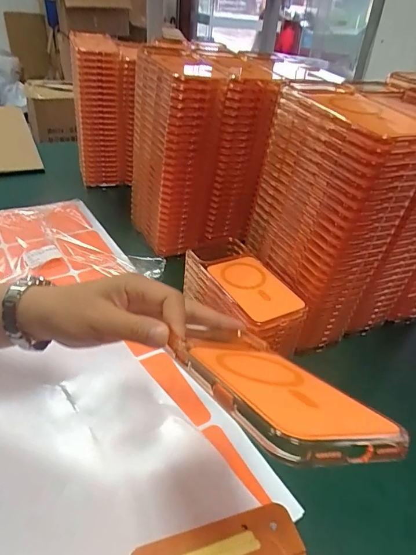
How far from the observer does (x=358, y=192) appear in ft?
1.20

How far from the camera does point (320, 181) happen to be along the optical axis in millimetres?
409

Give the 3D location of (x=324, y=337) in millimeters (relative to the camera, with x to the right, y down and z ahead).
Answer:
(147, 76, 501)

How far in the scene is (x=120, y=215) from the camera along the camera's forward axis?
888 millimetres

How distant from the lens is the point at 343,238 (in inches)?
15.66

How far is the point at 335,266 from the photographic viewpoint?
0.42 metres

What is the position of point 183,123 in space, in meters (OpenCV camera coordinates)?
(-0.032, -0.207, 0.534)

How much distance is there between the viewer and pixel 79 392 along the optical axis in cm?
42.3

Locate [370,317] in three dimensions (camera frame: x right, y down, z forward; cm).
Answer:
(21.8, 5.3, 53.5)

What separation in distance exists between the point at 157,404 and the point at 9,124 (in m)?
0.81

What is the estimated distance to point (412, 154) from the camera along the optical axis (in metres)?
0.35

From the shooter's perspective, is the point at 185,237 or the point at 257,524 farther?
the point at 185,237

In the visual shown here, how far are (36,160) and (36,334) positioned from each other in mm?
725

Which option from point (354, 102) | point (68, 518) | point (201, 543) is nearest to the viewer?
point (201, 543)

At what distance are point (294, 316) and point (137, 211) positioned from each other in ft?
1.26

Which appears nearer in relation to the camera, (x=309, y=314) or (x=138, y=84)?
(x=309, y=314)

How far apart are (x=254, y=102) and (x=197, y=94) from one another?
0.284 feet

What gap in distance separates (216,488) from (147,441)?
82 mm

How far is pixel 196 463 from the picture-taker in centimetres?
37.4

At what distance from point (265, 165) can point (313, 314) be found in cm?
19.2

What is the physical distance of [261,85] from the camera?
22.21 inches

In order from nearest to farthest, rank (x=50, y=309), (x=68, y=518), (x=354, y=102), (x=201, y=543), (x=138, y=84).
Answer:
(x=201, y=543) < (x=50, y=309) < (x=68, y=518) < (x=354, y=102) < (x=138, y=84)

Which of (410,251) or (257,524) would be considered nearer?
(257,524)
